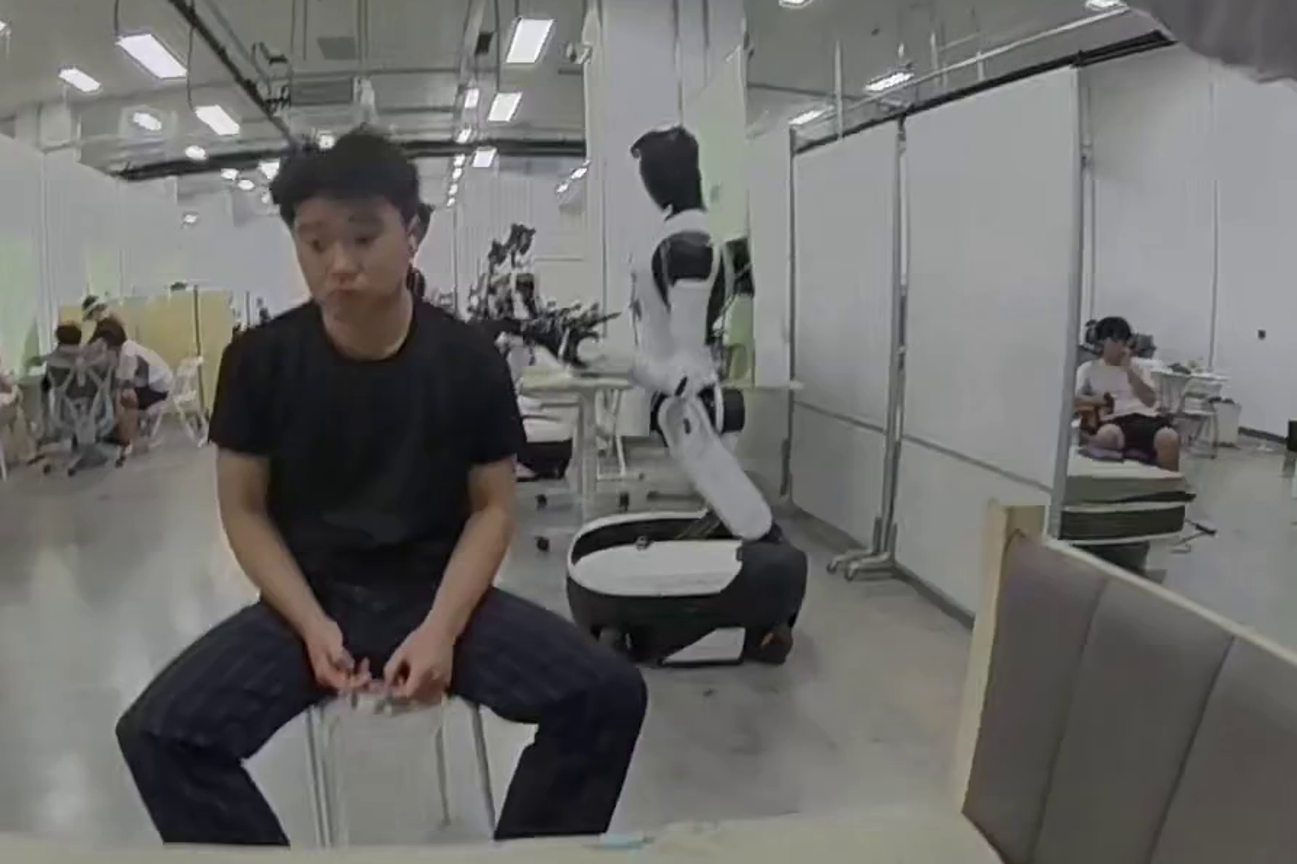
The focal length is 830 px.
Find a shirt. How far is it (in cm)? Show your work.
Position in the image: (375, 447)
Edge pixels: (222, 446), (519, 446)
Span in the image = 519 - 222 = 297 px
Physical span: about 47.3 cm
Depth = focal length * physical span / span in the image = 830 * 47.3 / 297 = 132.2 cm
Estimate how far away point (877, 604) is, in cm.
288.2
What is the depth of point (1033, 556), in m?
0.753
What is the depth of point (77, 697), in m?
2.310
